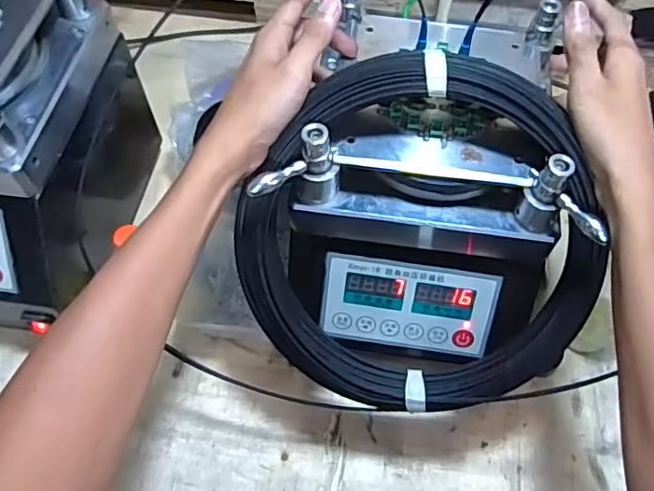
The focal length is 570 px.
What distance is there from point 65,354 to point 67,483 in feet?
0.224

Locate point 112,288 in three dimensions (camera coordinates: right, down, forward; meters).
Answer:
(-0.129, 0.026, 0.351)

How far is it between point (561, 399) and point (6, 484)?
51.9cm

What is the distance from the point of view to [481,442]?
0.587m

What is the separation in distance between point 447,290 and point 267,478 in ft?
0.871

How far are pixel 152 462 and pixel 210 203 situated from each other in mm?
328

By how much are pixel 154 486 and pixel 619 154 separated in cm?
51.5

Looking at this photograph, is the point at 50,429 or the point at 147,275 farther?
the point at 147,275

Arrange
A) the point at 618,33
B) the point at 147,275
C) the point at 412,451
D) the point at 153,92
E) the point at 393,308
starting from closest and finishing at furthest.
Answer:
1. the point at 147,275
2. the point at 618,33
3. the point at 393,308
4. the point at 412,451
5. the point at 153,92

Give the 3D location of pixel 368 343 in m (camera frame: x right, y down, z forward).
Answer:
(0.040, 0.092, 0.537)

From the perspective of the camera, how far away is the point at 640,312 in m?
0.350

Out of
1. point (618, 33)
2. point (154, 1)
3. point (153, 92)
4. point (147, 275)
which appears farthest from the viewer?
point (154, 1)

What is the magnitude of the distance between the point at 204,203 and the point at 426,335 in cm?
24.2

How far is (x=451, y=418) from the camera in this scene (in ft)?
1.954

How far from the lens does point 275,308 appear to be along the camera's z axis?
18.63 inches

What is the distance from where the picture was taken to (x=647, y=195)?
0.359 metres

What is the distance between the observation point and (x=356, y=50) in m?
0.477

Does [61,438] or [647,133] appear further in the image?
[647,133]

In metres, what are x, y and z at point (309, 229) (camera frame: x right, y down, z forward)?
(-0.017, -0.016, 0.557)

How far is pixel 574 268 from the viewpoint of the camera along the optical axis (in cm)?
44.7

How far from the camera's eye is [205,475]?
0.577 m

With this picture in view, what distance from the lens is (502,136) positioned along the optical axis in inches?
17.09

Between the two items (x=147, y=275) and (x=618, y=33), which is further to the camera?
(x=618, y=33)
